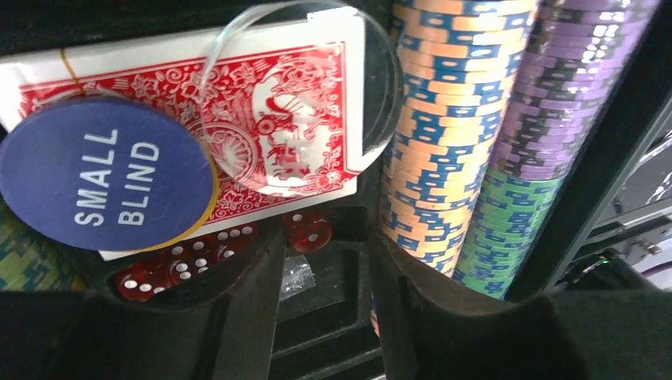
Tell me how far the end effector's fingertips are from the red die @ [307, 222]. (in mm) 15 millimeters
For the next grasp on the round blue plastic disc @ [108, 182], shift left or shift right? left
